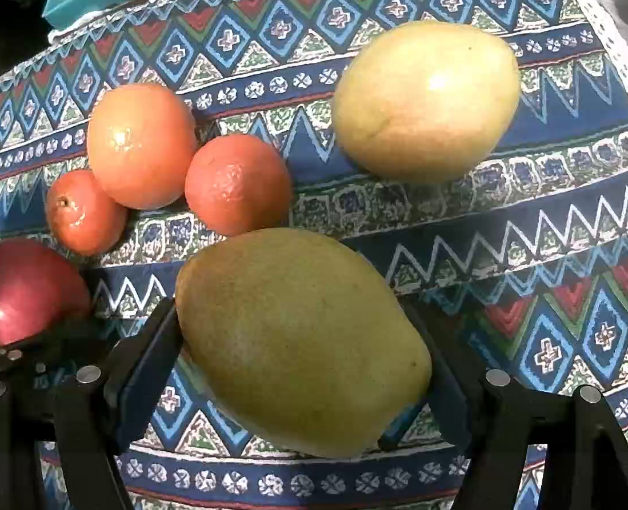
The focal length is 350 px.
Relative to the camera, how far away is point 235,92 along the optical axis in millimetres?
185

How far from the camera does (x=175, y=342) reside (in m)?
0.099

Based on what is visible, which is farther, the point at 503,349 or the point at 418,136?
the point at 503,349

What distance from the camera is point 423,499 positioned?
12.7 centimetres

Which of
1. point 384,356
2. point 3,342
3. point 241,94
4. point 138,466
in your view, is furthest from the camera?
point 241,94

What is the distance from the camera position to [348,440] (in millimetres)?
82

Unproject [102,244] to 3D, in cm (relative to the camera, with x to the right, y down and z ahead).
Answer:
(-11.1, -0.3, 16.3)

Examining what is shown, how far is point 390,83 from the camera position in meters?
0.113

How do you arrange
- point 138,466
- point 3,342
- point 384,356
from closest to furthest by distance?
point 384,356 < point 3,342 < point 138,466

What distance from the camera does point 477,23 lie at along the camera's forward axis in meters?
0.164

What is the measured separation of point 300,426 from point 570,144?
0.590 feet

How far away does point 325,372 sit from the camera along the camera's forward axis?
7.8 cm

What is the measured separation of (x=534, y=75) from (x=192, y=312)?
0.676 ft

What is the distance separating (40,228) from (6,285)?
9.4 centimetres

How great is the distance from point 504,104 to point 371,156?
57 millimetres

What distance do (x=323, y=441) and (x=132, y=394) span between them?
48 millimetres

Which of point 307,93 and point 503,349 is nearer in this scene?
point 503,349

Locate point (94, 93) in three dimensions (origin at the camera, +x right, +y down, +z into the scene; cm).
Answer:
(-15.4, -11.0, 19.4)

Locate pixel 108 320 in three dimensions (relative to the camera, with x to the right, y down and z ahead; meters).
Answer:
(-0.115, 0.040, 0.174)

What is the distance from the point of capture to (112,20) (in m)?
0.182

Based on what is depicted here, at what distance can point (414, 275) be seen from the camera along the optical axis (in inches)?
6.08

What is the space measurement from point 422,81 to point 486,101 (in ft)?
0.080
